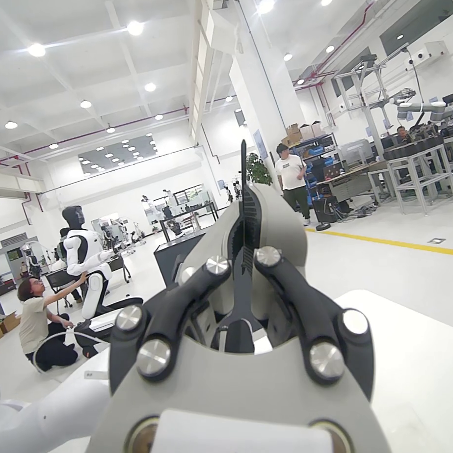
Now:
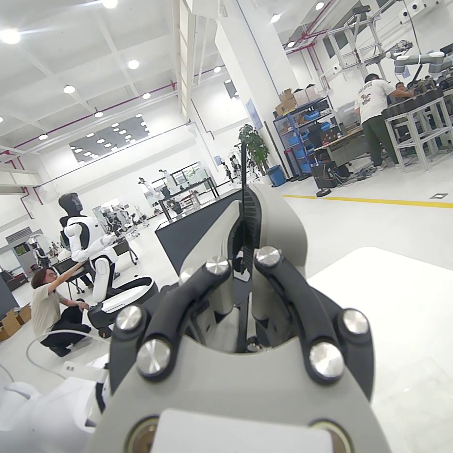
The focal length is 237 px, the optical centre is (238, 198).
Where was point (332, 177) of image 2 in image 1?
[332, 212]
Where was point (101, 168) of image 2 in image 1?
[106, 182]
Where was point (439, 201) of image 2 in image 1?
[437, 246]
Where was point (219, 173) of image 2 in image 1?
[221, 197]
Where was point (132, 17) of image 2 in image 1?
[154, 45]
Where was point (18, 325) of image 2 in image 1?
[1, 333]
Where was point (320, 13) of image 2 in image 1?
[330, 55]
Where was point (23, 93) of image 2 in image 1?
[41, 103]
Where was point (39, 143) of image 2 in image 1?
[49, 151]
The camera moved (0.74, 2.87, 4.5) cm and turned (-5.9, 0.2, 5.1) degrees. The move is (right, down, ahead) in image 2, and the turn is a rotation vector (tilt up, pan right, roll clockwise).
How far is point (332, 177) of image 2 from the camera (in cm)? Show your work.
Same point in image 1: (332, 212)
Lens distortion: small
Without the rotation = (332, 212) rotated by (5.9, -0.2, -5.1) degrees = (331, 179)
Shift in y = 179 − 177 = 2 px, too small to triangulate
Depth ≈ 400.3 cm
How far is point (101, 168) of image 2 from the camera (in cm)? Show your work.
Same point in image 1: (106, 182)
Lens distortion: too large to triangulate
Depth ≈ 630.5 cm
